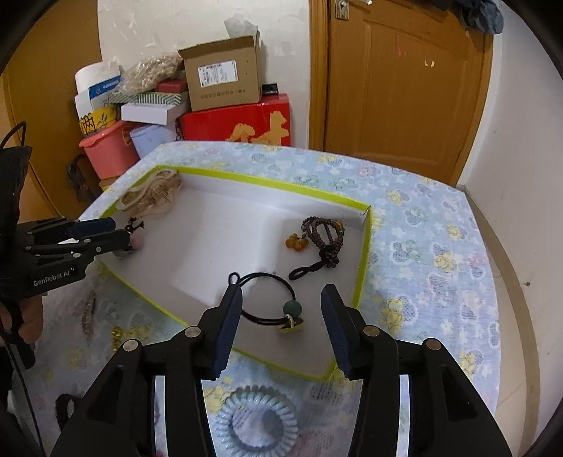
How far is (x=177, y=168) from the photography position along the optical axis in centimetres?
25.0

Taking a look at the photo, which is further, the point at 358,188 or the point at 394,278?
the point at 358,188

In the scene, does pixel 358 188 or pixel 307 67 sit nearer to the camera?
pixel 358 188

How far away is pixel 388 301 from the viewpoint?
155 millimetres

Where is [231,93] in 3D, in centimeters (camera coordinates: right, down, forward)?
(-16.0, -47.4, 59.6)

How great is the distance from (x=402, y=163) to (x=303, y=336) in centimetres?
104.7

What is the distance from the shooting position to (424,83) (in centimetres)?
57.9

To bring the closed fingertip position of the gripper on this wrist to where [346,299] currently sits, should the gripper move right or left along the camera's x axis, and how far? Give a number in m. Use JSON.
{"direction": "right", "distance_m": 0.050}

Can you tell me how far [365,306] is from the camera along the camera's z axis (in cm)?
15.5

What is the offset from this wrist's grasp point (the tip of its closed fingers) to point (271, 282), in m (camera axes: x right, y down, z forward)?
(-0.008, 0.000, 0.041)

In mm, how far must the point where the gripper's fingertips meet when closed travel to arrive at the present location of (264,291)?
39

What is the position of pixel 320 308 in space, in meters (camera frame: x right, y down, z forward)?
(0.030, 0.053, 0.153)

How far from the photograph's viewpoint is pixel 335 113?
75.0 centimetres

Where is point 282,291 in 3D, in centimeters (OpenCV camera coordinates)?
(0.2, 4.3, 16.5)

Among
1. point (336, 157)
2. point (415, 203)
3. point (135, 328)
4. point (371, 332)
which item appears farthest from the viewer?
point (336, 157)

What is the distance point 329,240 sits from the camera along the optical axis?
18.6 cm

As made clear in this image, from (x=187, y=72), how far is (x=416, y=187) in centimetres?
73.4

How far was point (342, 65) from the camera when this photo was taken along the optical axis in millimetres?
593

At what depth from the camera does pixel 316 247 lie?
0.623 ft

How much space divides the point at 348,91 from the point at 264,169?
26.45 inches

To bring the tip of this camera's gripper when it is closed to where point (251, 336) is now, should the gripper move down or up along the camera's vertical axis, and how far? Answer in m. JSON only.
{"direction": "down", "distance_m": 0.035}

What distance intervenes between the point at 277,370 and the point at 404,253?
0.155m

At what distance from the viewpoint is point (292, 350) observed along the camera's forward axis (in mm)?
134

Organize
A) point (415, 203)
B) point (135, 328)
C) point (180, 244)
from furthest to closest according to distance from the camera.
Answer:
1. point (415, 203)
2. point (180, 244)
3. point (135, 328)

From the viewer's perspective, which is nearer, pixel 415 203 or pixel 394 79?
pixel 415 203

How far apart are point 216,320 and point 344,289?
4.34 inches

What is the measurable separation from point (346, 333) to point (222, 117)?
0.754m
